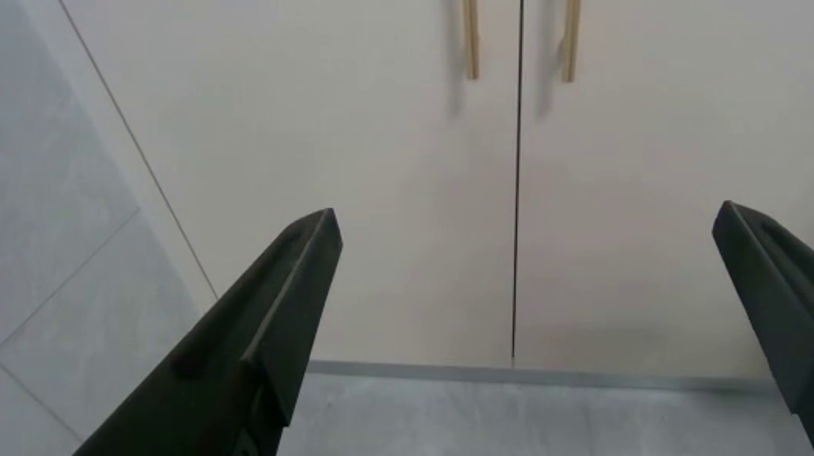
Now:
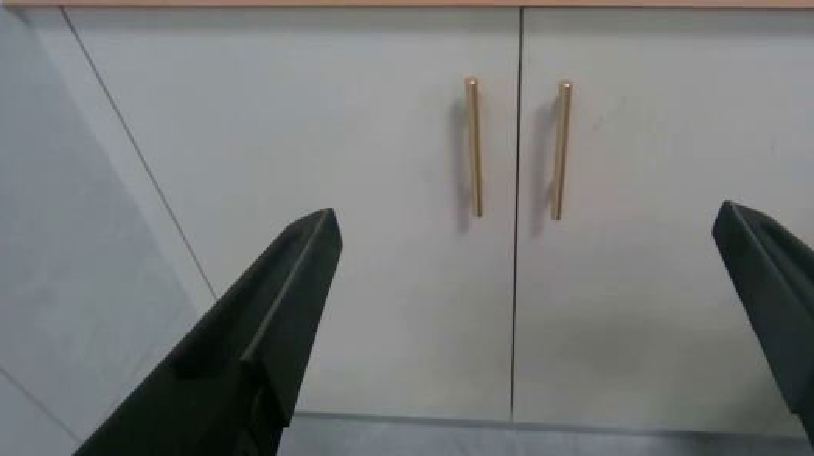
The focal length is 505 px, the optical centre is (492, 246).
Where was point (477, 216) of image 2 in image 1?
[473, 80]
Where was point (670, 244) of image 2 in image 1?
[700, 128]
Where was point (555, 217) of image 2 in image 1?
[567, 81]
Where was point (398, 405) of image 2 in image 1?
[385, 350]
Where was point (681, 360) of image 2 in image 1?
[706, 288]
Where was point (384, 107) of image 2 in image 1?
out of view
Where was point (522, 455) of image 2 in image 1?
[525, 411]
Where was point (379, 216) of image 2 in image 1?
[358, 92]
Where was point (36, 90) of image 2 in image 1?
out of view
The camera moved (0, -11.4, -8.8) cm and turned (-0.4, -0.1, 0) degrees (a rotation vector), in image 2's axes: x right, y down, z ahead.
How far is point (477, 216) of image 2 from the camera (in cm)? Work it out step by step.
In image 1: (473, 80)
Lens distortion: small
Without the rotation = (473, 80) rotated by (0.4, 0.1, 0) degrees = (474, 76)
Shift in y = 76 - 216 = -140 px
Pixels from centre = 76 - 246 = -170 px
Depth = (focal length · move down - pixels from centre · move ahead) / shift = (505 · (-11.4) - (-170) · (-8.8)) / (-140) = (-5757 - 1496) / (-140) = -7253 / (-140) = 51.8 cm
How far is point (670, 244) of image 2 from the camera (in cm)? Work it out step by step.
In image 1: (700, 128)
Lens distortion: small
Without the rotation = (700, 128) rotated by (0.4, 0.1, 0) degrees = (701, 124)
Shift in y = 124 - 244 = -120 px
Pixels from centre = 124 - 246 = -122 px
Depth = (focal length · move down - pixels from centre · move ahead) / shift = (505 · (-11.4) - (-122) · (-8.8)) / (-120) = (-5757 - 1073.6) / (-120) = -6830.6 / (-120) = 56.9 cm
